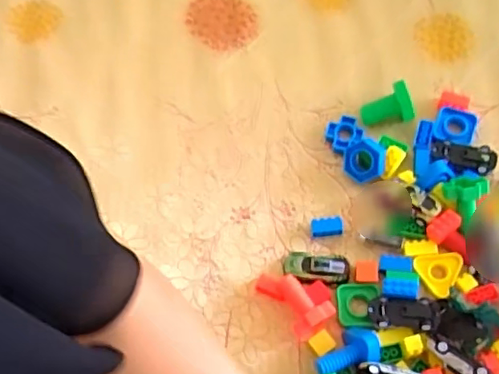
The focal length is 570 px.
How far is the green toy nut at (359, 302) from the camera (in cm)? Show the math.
Edge pixels: (335, 293), (380, 293)
True span: about 4.5 cm
Span in pixels = 380 - 335 = 45 px
Distance = focal length * true span / span in pixels = 570 * 4.5 / 45 = 57.0 cm
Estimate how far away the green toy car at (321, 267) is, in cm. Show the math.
Edge pixels: (282, 265), (351, 271)
True span: about 6.9 cm
Span in pixels = sqrt((351 - 282)^2 + (271 - 265)^2) = 69 px
Distance = focal length * true span / span in pixels = 570 * 6.9 / 69 = 57.0 cm
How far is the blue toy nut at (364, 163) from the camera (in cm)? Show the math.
Edge pixels: (364, 137), (364, 184)
True span: about 4.9 cm
Span in pixels = 184 - 137 = 47 px
Distance = focal length * true span / span in pixels = 570 * 4.9 / 47 = 59.4 cm
